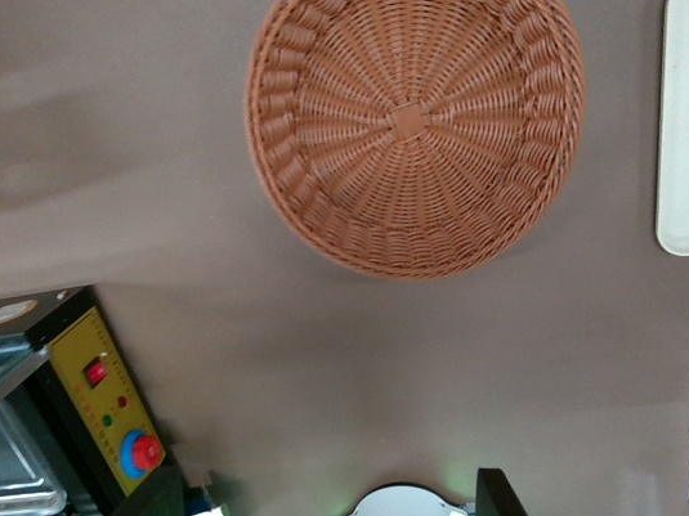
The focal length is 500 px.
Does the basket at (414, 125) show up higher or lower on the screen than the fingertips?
Higher
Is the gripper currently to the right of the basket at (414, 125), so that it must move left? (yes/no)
No
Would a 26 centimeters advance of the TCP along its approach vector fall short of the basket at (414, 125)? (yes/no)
Yes
